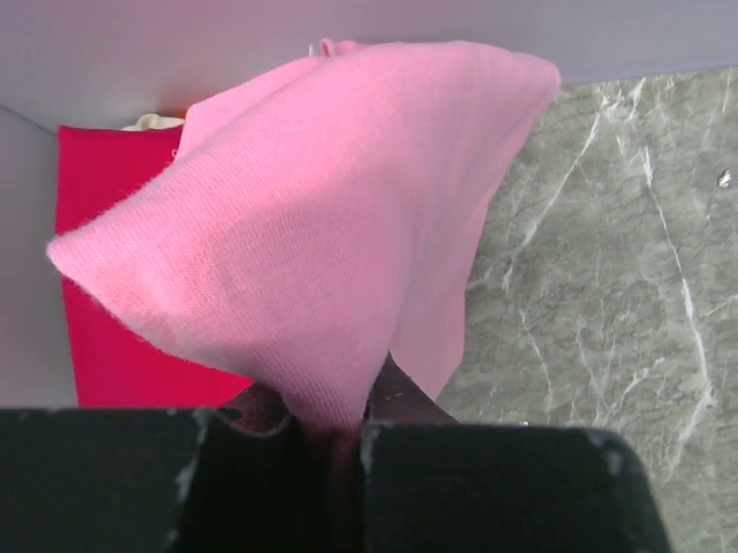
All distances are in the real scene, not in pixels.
Estimate the distance that separates pixel (407,313) and pixel (462,101). -> Approximately 8 cm
Tell me the distance between the camera and pixel (407,313). -> Approximately 17 cm
Determine whether pixel (713,135) is positioned farther from the camera than pixel (462,101). -> Yes
